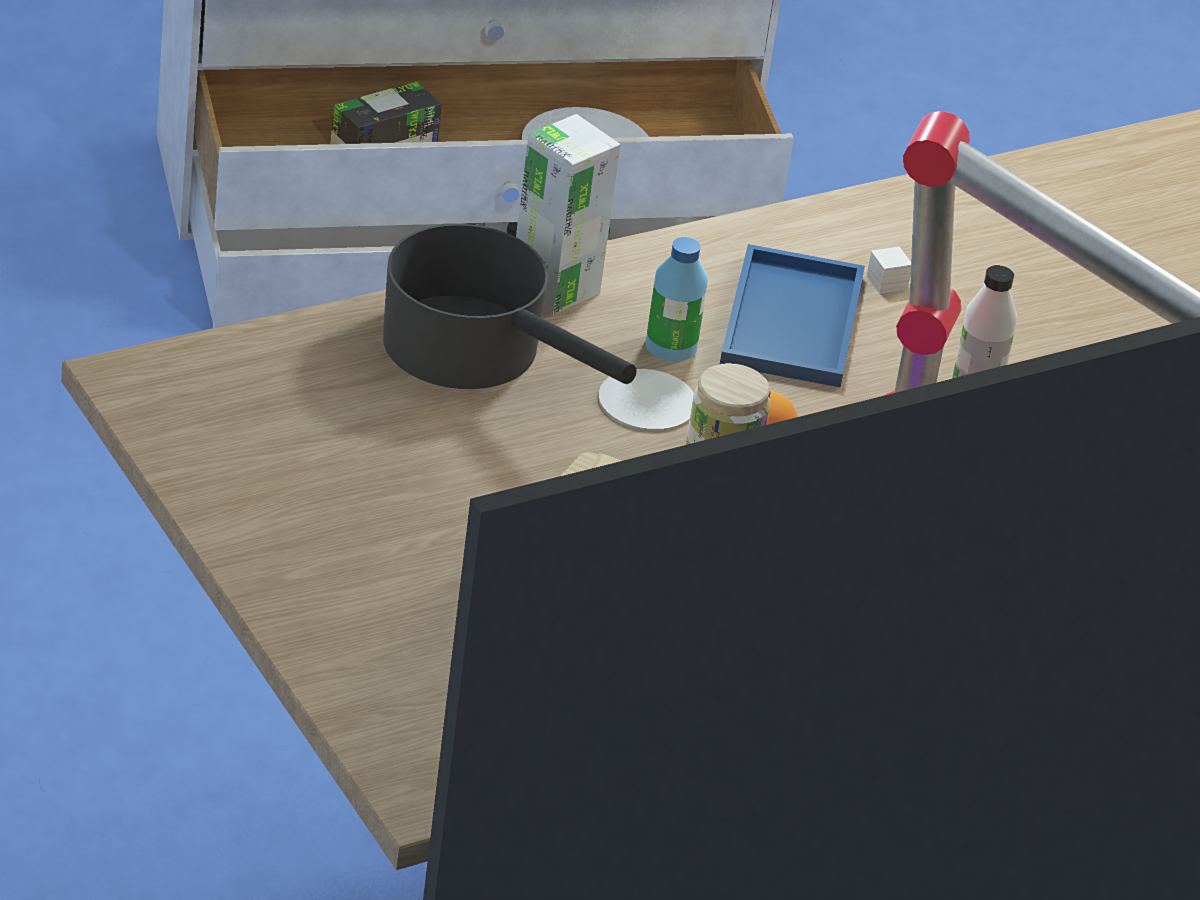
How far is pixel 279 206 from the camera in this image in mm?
5639

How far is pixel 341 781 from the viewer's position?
384.7 cm

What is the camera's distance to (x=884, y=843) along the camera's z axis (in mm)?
3966

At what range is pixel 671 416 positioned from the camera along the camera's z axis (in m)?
4.316

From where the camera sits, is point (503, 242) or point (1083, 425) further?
point (503, 242)

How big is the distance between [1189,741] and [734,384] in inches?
22.81

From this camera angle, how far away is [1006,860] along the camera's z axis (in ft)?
13.399

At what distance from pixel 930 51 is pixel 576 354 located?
2428 millimetres

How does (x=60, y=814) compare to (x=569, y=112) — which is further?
(x=569, y=112)

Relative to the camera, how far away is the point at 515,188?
5.668m

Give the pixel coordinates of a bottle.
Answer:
(677, 303)

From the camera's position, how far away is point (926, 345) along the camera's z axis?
423.6cm

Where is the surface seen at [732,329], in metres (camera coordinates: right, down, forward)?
(0.143, -0.130, 4.428)

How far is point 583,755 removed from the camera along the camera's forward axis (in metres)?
3.665

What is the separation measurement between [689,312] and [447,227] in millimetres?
275

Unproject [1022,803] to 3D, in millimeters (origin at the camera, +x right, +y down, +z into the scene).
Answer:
(415, 347, 4039)

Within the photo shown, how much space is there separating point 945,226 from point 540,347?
48.6 centimetres

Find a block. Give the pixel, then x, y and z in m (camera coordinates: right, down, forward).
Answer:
(889, 270), at (0.319, -0.198, 4.527)

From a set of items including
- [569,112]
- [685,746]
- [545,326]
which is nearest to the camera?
[685,746]
